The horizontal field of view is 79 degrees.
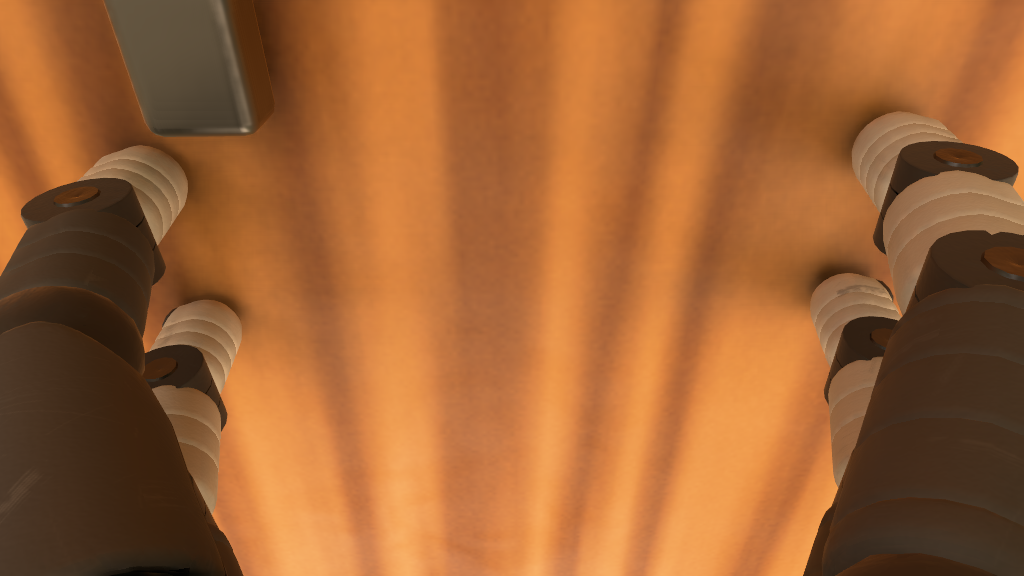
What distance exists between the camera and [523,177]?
0.131m

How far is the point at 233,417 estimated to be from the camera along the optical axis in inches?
6.70

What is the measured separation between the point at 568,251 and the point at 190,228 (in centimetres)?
8.3

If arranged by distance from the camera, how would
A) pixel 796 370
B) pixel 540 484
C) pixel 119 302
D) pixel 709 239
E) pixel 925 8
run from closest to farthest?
1. pixel 119 302
2. pixel 925 8
3. pixel 709 239
4. pixel 796 370
5. pixel 540 484

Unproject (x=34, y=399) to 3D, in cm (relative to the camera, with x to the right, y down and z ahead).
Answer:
(-4.6, 1.1, 6.0)

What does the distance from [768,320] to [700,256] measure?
2.7 cm

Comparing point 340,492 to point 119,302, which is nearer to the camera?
point 119,302

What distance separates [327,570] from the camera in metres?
0.212

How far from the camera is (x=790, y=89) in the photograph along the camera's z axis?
121 mm

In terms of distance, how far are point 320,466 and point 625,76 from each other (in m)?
0.135

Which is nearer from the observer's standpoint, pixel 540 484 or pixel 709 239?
pixel 709 239

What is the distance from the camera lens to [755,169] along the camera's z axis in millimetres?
131

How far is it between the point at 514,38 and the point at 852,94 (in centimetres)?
6.7

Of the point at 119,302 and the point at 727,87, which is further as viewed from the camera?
the point at 727,87

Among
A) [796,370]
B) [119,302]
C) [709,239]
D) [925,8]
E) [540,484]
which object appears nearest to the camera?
[119,302]

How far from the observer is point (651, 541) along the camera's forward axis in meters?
0.204

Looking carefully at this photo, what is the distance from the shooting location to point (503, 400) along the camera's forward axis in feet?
0.550

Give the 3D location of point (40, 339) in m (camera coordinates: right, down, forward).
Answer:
(-0.051, 0.006, 0.068)

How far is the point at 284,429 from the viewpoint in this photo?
0.173m

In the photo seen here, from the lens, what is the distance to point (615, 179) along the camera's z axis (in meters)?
0.132

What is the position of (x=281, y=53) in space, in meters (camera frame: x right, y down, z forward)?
(-0.043, -0.044, 0.116)

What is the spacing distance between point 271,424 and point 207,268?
0.167ft

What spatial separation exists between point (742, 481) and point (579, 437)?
0.054 meters
